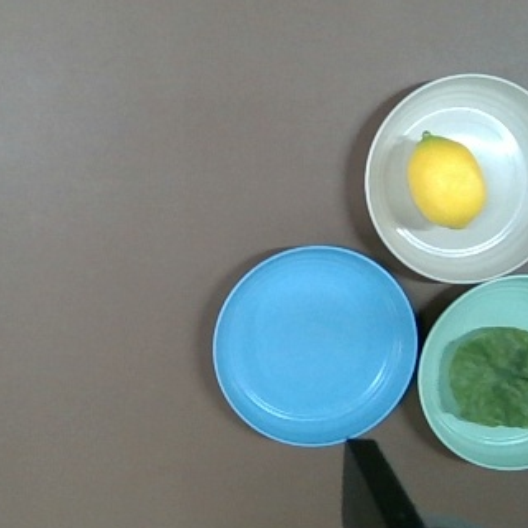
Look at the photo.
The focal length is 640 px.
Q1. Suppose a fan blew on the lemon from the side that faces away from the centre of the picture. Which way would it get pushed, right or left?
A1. left

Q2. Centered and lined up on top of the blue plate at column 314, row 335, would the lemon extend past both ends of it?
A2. no

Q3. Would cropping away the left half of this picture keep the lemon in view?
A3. yes

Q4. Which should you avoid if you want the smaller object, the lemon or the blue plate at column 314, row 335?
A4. the blue plate

